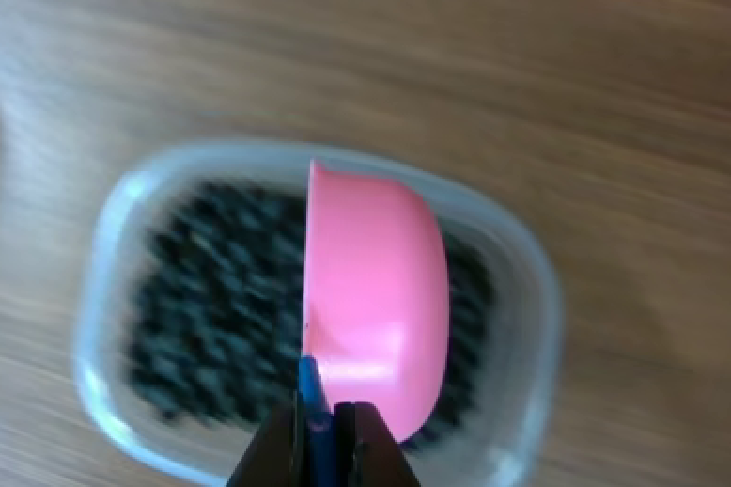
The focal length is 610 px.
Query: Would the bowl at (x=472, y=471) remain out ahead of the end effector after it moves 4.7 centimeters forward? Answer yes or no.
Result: Yes.
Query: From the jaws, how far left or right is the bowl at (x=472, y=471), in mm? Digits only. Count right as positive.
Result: 50
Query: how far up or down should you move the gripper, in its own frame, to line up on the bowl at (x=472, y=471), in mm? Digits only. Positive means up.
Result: -98
